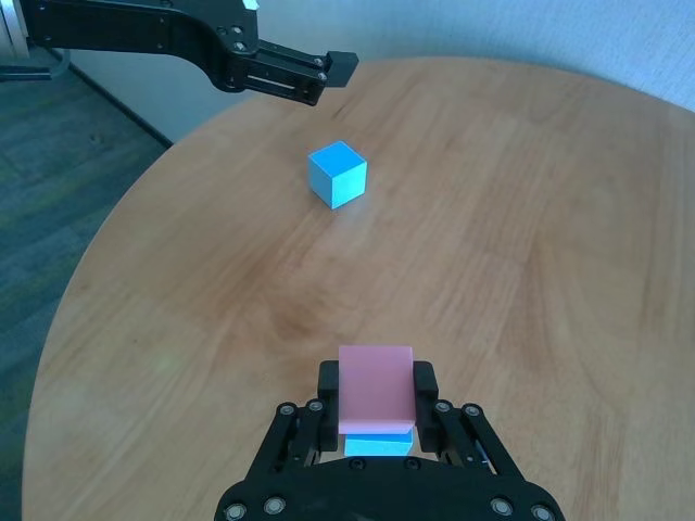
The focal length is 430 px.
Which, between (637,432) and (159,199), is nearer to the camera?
(637,432)

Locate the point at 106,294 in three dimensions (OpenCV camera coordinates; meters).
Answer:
(-0.149, 0.020, 0.263)

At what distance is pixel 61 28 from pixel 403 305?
0.720 ft

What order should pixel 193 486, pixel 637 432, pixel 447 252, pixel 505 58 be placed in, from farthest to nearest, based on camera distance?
1. pixel 505 58
2. pixel 447 252
3. pixel 637 432
4. pixel 193 486

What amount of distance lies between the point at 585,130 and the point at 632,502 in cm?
30.7

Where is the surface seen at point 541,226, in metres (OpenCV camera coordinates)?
(0.142, -0.027, 0.313)

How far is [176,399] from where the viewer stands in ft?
0.74

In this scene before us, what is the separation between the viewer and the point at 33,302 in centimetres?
110.4

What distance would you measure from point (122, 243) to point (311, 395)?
0.547 feet

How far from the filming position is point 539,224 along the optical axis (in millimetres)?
314

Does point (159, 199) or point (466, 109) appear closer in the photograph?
point (159, 199)

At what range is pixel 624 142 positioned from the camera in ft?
1.24

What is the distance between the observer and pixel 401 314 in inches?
10.40

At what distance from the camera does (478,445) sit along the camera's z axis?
12.8 cm

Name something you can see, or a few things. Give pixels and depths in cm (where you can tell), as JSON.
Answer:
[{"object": "blue block", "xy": [377, 445]}, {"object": "pink block", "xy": [375, 386], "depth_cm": 16.5}]

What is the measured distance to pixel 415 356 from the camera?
248mm

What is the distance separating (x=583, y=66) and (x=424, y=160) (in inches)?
9.78

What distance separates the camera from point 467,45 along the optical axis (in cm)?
52.9
